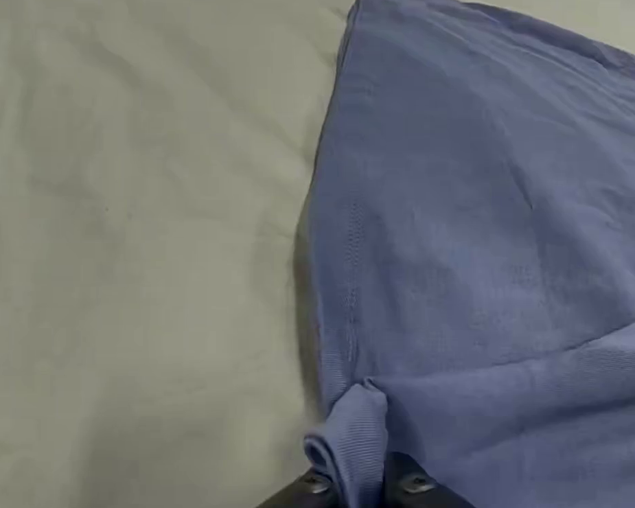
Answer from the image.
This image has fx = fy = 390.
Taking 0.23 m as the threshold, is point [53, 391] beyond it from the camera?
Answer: no
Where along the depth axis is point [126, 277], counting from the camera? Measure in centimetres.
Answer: About 14.2 cm.
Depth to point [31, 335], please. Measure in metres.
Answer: Roughly 0.135 m from the viewpoint.
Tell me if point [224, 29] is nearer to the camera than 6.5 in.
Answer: no
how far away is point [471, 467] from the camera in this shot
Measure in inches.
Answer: Estimated at 4.4 in.
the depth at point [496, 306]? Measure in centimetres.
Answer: Close to 13.4 cm.
